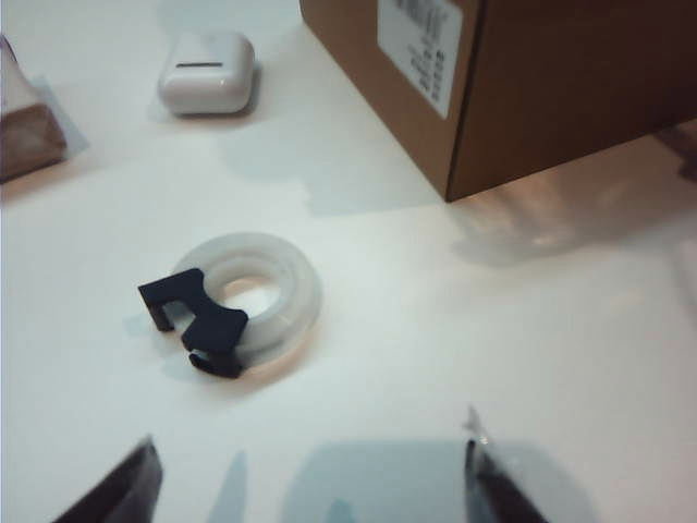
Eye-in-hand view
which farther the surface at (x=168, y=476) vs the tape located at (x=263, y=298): the tape located at (x=263, y=298)
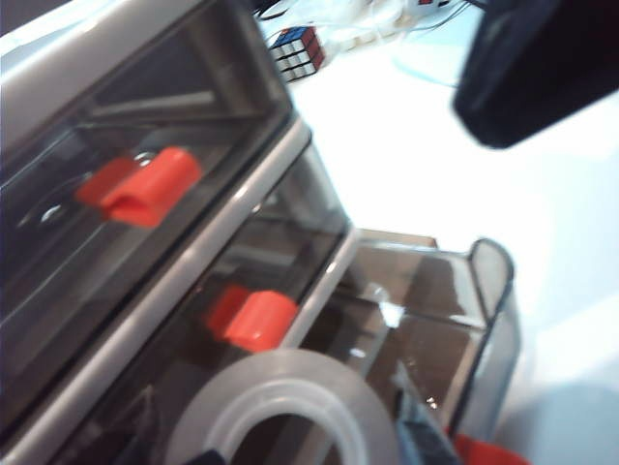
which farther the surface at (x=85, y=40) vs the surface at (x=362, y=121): the surface at (x=362, y=121)
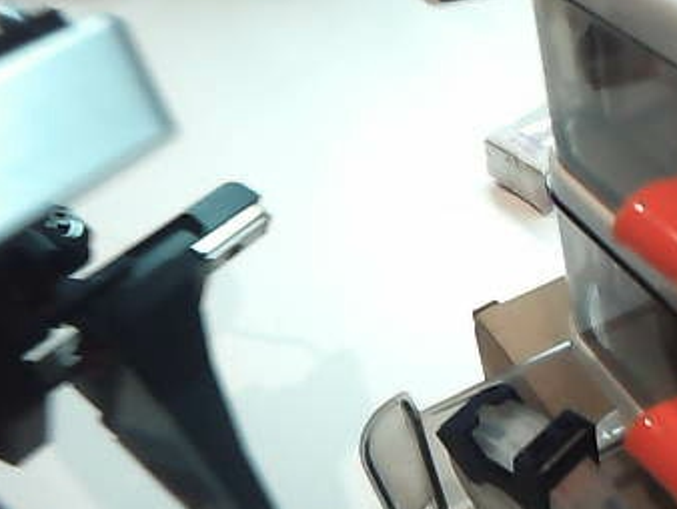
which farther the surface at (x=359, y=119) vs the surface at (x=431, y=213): the surface at (x=359, y=119)
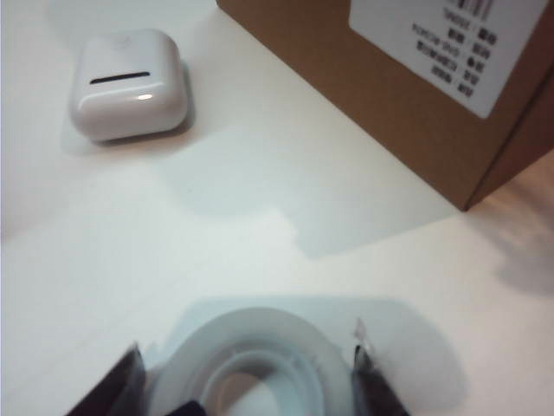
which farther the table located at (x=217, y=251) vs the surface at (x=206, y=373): the table located at (x=217, y=251)
